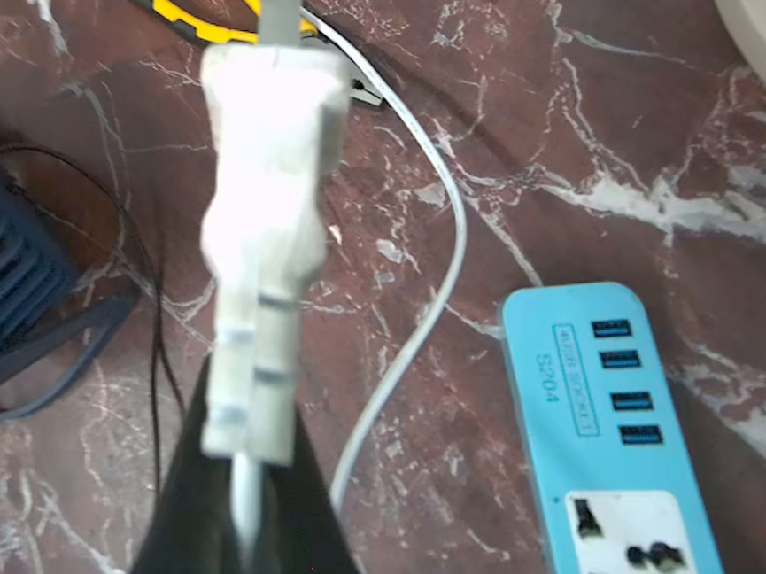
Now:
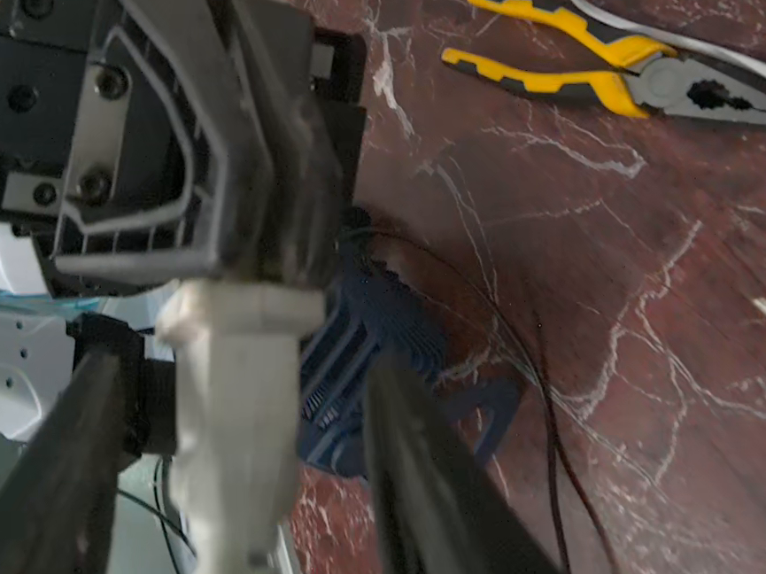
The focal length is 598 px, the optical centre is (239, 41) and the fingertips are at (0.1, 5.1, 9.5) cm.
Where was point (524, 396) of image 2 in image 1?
[137, 305]
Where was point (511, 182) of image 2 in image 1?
[160, 115]
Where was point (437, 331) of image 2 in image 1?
[60, 249]
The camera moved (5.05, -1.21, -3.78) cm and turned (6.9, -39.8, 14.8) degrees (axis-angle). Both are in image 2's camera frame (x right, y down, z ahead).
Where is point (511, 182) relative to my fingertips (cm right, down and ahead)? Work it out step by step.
Same point in image 1: (160, 115)
Lens distortion: small
Without the rotation = (160, 115) rotated by (-6.9, 39.8, -14.8) degrees = (656, 172)
Shift in x = 656 - 511 = 145 px
Pixels from centre = 656 - 239 = 417 px
Depth = (focal length * move right - pixels from centre * move ahead) / shift = (598 * 5.05 - 417 * (-3.78)) / 145 = (3019.9 - (-1576.26)) / 145 = 4596.16 / 145 = 31.7 cm
Right of the camera ~ 14.5 cm
Down from the camera ~ 7.0 cm
From the fingertips = (right, down, depth) - fingertips = (14.5, 7.0, 31.7) - (0.1, 5.1, 9.5) = (14.4, 1.9, 22.2) cm
Would the fingertips close on that exact spot? no
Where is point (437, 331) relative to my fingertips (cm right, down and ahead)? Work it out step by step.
Same point in image 1: (60, 249)
Lens distortion: small
Without the rotation = (60, 249) rotated by (-6.9, 39.8, -14.8) degrees = (574, 340)
Shift in x = 574 - 437 = 137 px
Pixels from centre = 574 - 239 = 335 px
Depth = (focal length * move right - pixels from centre * move ahead) / shift = (598 * 5.05 - 335 * (-3.78)) / 137 = (3019.9 - (-1266.3)) / 137 = 4286.2 / 137 = 31.3 cm
Right of the camera ~ 10.4 cm
Down from the camera ~ 14.2 cm
From the fingertips = (right, down, depth) - fingertips = (10.4, 14.2, 31.3) - (0.1, 5.1, 9.5) = (10.3, 9.1, 21.8) cm
Would the fingertips close on that exact spot? no
